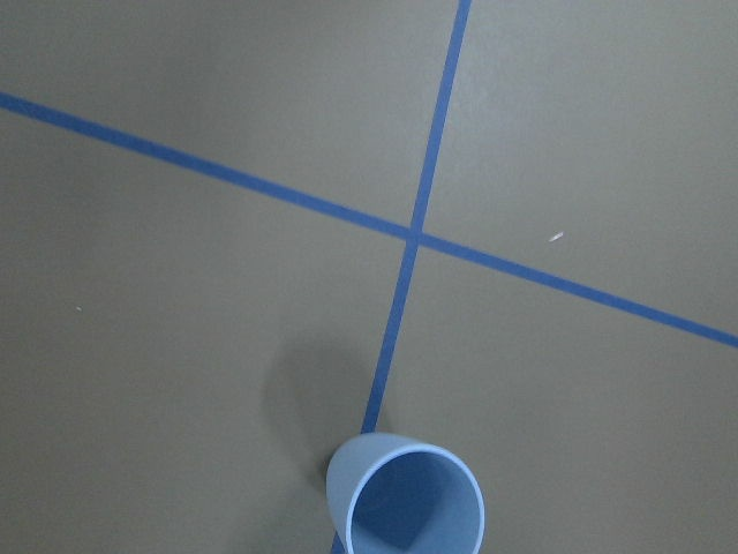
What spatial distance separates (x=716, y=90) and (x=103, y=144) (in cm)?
52.9

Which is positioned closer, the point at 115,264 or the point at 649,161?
the point at 115,264

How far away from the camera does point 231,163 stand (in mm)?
374

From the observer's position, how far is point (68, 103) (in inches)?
13.78

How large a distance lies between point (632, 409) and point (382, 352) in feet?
0.722

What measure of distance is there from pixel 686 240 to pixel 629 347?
115 mm

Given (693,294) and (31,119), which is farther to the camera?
(693,294)

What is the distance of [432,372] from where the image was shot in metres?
0.398

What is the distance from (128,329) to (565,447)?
1.095 feet

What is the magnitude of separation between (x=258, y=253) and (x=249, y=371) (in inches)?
3.18

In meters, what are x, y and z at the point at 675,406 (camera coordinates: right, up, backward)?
(0.258, -0.107, -0.453)

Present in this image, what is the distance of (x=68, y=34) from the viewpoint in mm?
354

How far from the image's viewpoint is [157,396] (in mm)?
347

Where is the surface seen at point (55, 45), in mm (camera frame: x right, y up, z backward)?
(-206, 154, -351)

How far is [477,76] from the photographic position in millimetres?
433

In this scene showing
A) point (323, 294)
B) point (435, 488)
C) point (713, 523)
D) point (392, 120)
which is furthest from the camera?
point (713, 523)

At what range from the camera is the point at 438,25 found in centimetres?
42.8

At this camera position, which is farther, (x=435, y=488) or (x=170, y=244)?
(x=170, y=244)

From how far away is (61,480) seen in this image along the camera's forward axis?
12.90 inches

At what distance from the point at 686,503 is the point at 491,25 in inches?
16.89

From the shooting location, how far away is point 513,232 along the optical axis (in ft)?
1.404

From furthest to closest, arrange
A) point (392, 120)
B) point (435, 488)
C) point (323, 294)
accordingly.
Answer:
point (392, 120)
point (323, 294)
point (435, 488)

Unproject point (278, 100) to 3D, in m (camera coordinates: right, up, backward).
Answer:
(-0.066, 0.129, -0.387)
